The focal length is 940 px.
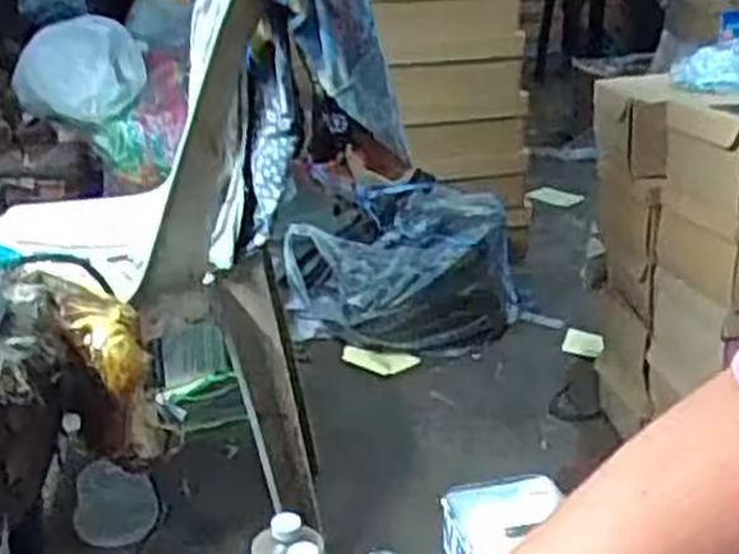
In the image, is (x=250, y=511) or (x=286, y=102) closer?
(x=286, y=102)

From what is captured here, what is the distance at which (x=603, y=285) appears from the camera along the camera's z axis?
55.70 inches

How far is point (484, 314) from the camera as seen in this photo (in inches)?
64.27

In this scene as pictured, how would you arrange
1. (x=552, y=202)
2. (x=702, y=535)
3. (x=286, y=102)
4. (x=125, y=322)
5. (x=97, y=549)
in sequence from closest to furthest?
(x=702, y=535)
(x=125, y=322)
(x=286, y=102)
(x=97, y=549)
(x=552, y=202)

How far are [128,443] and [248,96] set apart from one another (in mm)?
491

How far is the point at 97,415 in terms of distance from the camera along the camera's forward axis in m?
0.479

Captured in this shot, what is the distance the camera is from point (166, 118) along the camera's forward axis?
1666mm

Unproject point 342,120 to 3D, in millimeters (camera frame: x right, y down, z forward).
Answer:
(-26, -151, 903)

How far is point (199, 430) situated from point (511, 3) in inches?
37.24

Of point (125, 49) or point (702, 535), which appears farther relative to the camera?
point (125, 49)

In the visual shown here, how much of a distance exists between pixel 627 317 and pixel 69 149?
1036mm

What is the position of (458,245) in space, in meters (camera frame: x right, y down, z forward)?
(0.152, -0.053, 1.601)

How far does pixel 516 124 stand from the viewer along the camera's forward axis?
6.396 ft

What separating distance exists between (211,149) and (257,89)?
0.075m

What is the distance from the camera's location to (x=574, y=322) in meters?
1.782

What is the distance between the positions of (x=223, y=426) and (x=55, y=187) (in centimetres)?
62.0

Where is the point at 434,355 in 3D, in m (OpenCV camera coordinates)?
(0.109, 0.132, 1.579)

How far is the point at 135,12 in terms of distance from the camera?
2.190 m

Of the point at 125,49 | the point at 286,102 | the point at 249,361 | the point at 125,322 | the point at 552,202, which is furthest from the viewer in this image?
the point at 552,202

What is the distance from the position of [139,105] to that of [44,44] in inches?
7.71

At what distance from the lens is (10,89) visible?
172.0 centimetres

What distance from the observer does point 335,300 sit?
1.559m

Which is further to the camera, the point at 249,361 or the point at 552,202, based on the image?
the point at 552,202
